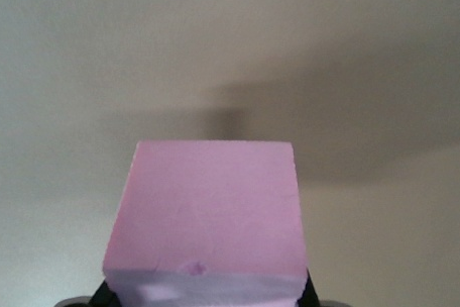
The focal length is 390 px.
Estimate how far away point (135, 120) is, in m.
0.214
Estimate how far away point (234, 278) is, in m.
0.113
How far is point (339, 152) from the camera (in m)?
0.217
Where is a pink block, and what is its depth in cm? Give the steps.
Location: (205, 265)
Edge pixels: (109, 242), (304, 249)
Size in the image = √((304 - 109)² + (249 - 242)²) = 195 px
Actual size ≈ 6.0 cm
Depth = focal length × actual size / size in the image = 390 × 6.0 / 195 = 12.0 cm
